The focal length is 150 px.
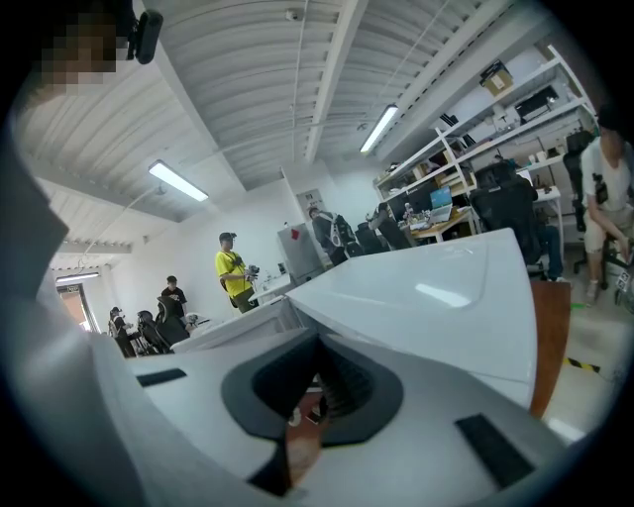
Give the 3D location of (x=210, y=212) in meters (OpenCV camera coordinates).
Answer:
(-2.264, -0.830, 2.727)

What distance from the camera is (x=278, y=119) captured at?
5.424ft

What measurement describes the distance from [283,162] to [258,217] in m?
1.248

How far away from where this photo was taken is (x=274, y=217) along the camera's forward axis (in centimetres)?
296.4

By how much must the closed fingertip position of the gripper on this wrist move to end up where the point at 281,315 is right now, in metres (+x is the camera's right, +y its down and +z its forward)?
(-0.087, 0.116, 0.265)

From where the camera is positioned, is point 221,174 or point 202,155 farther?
point 221,174

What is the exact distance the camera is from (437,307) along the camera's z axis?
0.113 meters

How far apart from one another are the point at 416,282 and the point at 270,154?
9.855 ft

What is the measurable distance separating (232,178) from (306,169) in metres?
1.493

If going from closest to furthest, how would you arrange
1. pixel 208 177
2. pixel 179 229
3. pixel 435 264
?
pixel 435 264, pixel 208 177, pixel 179 229

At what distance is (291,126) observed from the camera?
6.164 ft

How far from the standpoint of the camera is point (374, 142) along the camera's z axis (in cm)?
306.5

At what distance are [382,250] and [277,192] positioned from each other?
101.79 inches

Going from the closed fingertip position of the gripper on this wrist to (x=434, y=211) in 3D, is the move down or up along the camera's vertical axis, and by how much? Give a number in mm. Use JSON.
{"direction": "up", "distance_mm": 604}

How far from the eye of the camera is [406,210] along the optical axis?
2.364 metres

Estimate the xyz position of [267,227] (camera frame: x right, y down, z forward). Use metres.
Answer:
(-1.006, -0.494, 2.936)

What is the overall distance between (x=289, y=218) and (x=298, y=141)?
4.889 ft

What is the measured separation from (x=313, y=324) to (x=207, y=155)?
2213mm

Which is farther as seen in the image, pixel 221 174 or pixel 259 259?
pixel 259 259

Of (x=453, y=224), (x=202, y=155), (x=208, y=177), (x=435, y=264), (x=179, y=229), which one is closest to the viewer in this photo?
(x=435, y=264)

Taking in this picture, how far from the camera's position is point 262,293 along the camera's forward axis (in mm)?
1906

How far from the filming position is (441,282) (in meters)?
0.146

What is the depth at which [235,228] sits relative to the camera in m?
2.820

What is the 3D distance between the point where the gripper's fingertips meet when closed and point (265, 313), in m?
0.300

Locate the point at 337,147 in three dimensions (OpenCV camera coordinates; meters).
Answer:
(0.442, -2.328, 2.922)

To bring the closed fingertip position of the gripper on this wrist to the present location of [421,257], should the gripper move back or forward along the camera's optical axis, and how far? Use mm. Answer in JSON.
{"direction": "forward", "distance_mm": 145}
